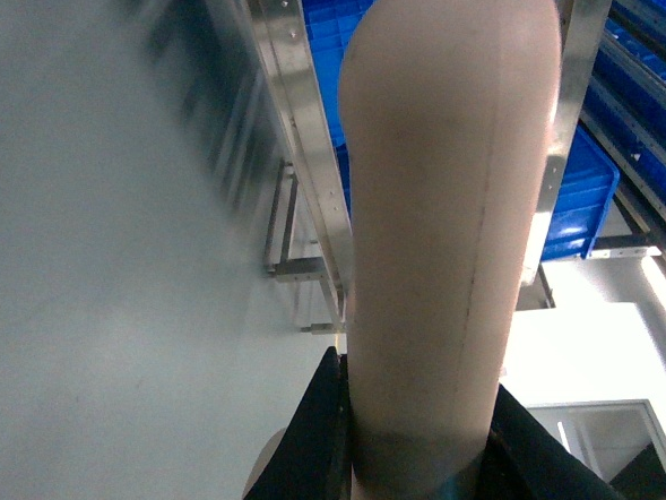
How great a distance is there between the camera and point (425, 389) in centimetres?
6.7

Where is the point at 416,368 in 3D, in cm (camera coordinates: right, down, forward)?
(1.2, 1.7, 6.7)

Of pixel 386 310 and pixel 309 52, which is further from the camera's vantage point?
pixel 309 52

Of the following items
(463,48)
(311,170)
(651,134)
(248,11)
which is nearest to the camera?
(463,48)

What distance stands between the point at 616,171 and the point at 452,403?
1.240 meters

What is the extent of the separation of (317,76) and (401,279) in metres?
0.967

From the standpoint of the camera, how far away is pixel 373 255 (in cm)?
6.4

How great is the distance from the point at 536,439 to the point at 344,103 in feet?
0.181

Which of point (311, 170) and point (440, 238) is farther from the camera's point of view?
point (311, 170)

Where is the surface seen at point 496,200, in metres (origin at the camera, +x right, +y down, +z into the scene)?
(0.021, -0.006, 0.060)

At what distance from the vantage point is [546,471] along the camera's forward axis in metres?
0.061

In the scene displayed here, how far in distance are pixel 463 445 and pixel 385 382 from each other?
0.016 meters

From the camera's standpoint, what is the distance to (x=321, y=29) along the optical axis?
0.895 m

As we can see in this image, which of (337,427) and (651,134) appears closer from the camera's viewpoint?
(337,427)

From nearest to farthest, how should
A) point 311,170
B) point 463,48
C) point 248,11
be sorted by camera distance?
1. point 463,48
2. point 248,11
3. point 311,170

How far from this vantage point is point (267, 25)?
0.819 metres

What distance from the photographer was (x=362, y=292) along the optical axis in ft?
0.221

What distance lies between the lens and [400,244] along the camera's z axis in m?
0.061

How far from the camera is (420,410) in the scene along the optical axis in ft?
0.226

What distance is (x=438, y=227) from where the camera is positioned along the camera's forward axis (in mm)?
60

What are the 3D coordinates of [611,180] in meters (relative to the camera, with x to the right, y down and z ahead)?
(0.683, -0.172, 1.100)
